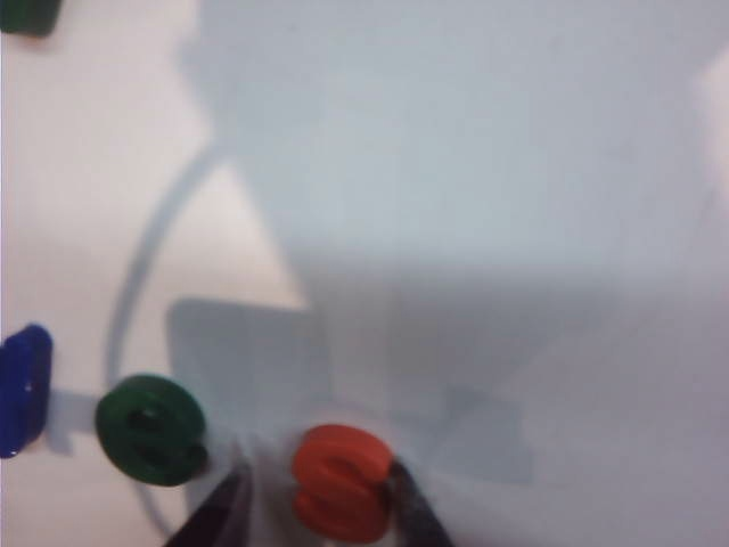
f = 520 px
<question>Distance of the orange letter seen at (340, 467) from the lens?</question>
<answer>Depth: 9.4 cm.</answer>
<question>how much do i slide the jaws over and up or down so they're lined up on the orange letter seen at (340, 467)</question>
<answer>Jog 0.3 cm to the right and 0.3 cm up.</answer>
